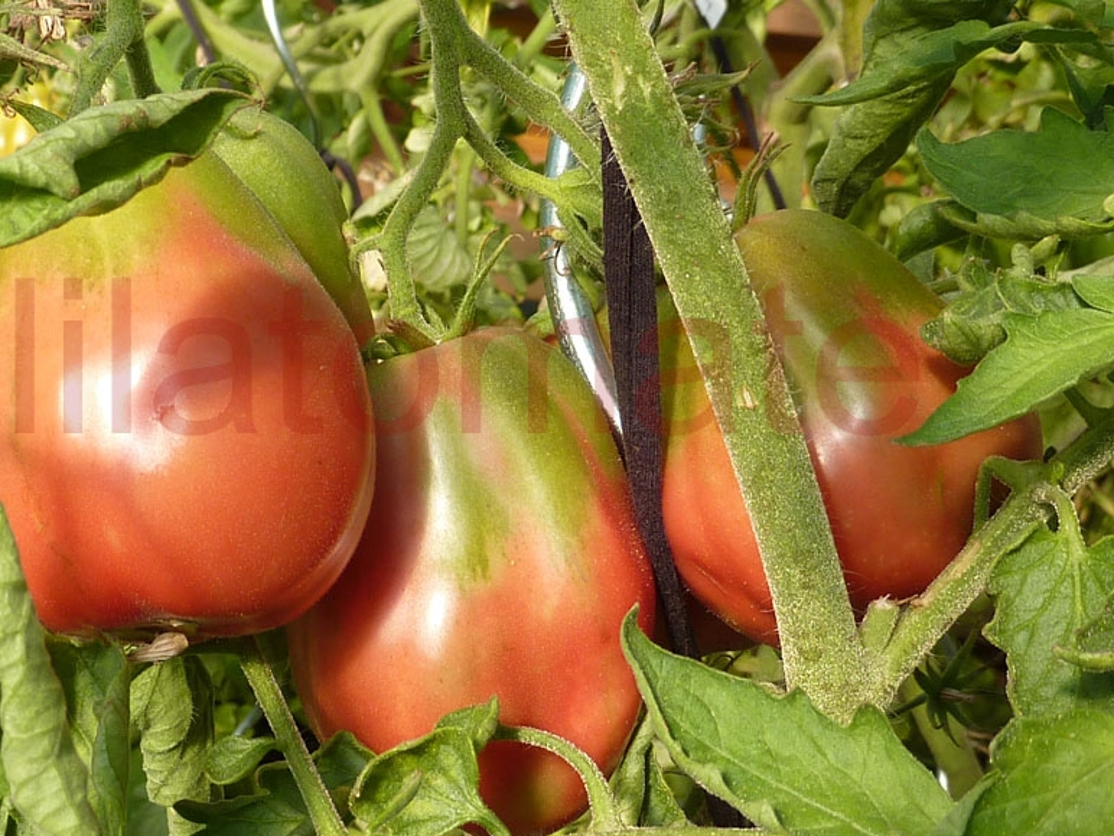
Between the large red tomato at (488, 572) and the tomato cluster at (409, 458), the distance is 3.2 centimetres.
Checking the tomato cluster at (409, 458) against the green leaf at (55, 179), the farther from the camera turns out to be the tomato cluster.
From the viewpoint of this photo, the spot at pixel (427, 418) is 43.6 centimetres away.
The estimated distance from the green leaf at (55, 179) to the leaf stem at (580, 765) is 16.6 centimetres.
Seen from the camera, the leaf stem at (580, 765) lies at a depth of 41.0 centimetres.
The large red tomato at (488, 572) is at a depth of 42.3 centimetres.
